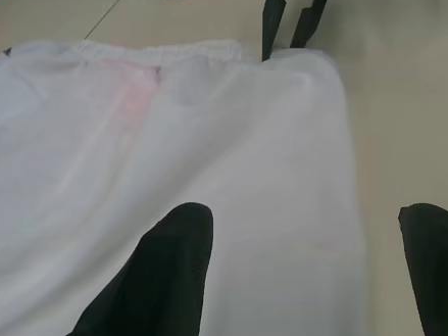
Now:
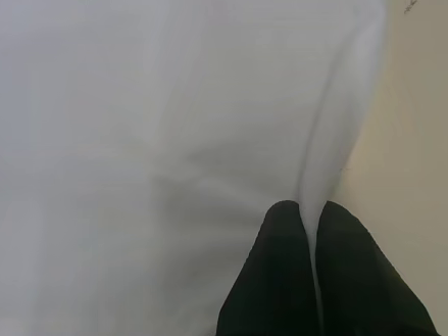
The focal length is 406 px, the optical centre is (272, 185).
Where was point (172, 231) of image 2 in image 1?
out of view
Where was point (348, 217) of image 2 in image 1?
on the gripper
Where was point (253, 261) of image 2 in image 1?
on the gripper
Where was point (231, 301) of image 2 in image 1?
on the gripper
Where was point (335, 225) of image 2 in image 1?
on the gripper
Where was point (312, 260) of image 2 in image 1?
on the gripper
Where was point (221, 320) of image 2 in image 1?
on the gripper
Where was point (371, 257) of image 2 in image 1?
on the gripper
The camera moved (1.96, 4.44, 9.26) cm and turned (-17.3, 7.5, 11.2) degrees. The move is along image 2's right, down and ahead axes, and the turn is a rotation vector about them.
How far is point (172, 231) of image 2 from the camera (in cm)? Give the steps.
Match in image 1: out of view, so can't triangulate
Estimated depth: about 10.2 cm
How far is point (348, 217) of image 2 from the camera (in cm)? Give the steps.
Match in image 1: it moves with the camera, so can't triangulate
Estimated depth: about 8.2 cm
